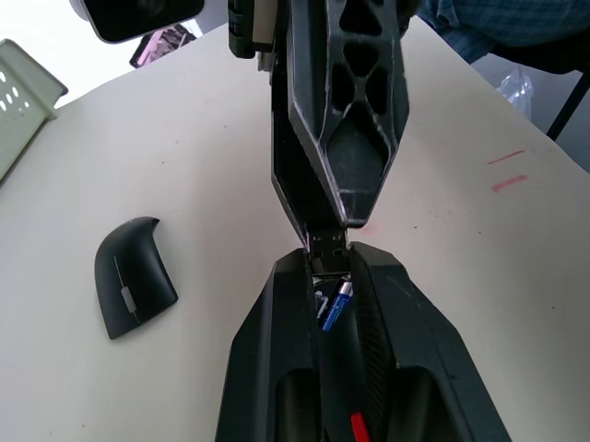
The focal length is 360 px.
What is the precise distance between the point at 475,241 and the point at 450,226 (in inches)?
0.65

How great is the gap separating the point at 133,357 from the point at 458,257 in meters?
0.213

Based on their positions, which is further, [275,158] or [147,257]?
[147,257]

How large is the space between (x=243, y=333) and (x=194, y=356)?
0.566 feet

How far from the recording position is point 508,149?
0.230m

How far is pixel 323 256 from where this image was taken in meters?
0.098

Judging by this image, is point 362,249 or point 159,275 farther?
point 159,275

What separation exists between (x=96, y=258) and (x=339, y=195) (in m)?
0.267

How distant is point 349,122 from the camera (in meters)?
0.082

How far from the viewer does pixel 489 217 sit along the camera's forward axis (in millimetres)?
207

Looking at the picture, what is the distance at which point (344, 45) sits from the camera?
0.261 feet

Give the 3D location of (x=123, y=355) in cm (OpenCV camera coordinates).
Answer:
(-11.6, 8.9, 24.4)

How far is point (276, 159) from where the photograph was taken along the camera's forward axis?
12.6 centimetres

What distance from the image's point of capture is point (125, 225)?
0.301 metres

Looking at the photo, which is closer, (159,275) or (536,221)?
(536,221)

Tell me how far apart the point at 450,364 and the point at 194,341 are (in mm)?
197

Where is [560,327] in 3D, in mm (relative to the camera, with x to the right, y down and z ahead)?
(120, 47, 163)

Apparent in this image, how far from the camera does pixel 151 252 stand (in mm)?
279

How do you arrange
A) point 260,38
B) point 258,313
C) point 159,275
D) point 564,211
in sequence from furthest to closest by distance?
point 159,275 → point 564,211 → point 260,38 → point 258,313

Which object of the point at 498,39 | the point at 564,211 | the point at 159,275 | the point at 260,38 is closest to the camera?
the point at 260,38

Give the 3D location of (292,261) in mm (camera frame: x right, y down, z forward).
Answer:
(0, 9, 82)

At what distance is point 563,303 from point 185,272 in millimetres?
230

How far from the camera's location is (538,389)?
15.2cm
